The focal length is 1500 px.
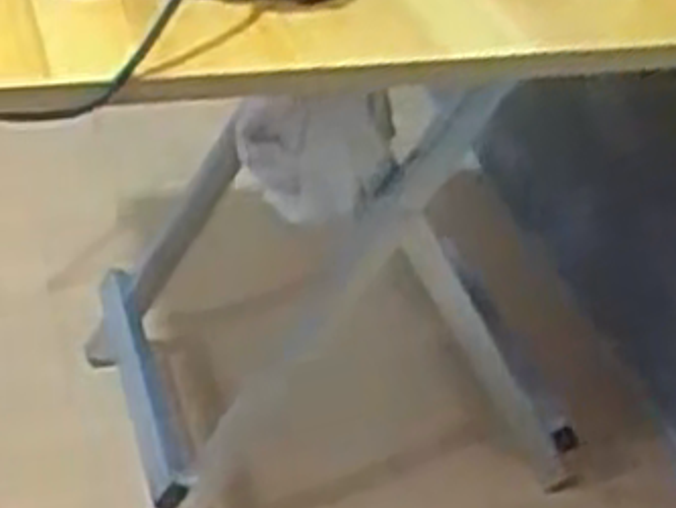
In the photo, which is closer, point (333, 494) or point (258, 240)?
point (333, 494)

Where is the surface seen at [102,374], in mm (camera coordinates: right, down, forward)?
(-211, 108, 1359)

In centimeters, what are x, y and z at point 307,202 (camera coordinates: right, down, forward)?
(-2.6, -4.4, 127.9)

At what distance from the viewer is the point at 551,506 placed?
123.9cm

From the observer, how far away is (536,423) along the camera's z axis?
51.35 inches

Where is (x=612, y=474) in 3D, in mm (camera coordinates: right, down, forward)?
(228, 183, 1254)

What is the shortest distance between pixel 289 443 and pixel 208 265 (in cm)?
22.6

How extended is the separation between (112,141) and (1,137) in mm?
119

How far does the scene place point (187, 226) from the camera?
128.8 cm

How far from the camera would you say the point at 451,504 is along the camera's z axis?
1260mm

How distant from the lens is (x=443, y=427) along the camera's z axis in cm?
134.6

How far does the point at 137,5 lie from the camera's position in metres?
0.840

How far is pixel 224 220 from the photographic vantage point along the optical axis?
56.91 inches

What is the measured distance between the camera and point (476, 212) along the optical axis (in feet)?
4.750

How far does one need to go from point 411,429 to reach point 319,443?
0.091m

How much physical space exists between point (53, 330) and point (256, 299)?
20.6 centimetres

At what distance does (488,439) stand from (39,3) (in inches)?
25.30

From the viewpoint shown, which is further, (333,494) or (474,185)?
(474,185)

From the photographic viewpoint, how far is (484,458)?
131.3 cm

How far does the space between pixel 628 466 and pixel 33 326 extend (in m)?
0.544
